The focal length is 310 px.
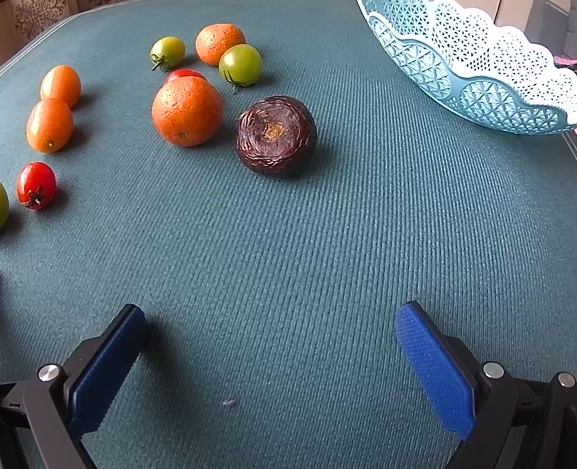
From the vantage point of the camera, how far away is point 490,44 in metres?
0.221

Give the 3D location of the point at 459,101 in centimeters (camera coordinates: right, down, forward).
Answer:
(10.5, -7.9, 15.2)

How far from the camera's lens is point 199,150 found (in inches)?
6.23

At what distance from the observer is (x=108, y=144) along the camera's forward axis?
0.161 m

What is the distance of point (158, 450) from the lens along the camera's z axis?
0.083 m

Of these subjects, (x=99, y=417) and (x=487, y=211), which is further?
(x=487, y=211)

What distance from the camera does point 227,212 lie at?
0.450 ft

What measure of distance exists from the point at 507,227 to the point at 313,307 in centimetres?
11.5

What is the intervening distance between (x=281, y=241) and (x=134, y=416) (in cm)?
9.4

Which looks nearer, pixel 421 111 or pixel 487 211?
pixel 487 211

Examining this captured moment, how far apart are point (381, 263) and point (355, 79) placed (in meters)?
0.152

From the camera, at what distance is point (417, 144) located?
166mm

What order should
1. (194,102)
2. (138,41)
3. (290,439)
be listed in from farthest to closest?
(138,41)
(194,102)
(290,439)

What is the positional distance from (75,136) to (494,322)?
0.876ft

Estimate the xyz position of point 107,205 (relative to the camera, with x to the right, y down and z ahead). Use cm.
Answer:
(-9.3, -1.4, 13.7)

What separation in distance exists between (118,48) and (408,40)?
28.5 centimetres

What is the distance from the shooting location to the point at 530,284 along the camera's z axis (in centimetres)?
11.6

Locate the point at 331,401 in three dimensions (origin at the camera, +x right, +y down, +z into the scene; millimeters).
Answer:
(16, 60, 97)

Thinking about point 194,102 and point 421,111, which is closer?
point 194,102

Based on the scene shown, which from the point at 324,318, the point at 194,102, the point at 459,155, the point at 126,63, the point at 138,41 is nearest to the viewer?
the point at 324,318

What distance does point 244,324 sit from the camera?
0.111 meters

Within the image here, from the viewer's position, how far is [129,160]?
0.505ft

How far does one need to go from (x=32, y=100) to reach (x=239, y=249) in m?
0.272
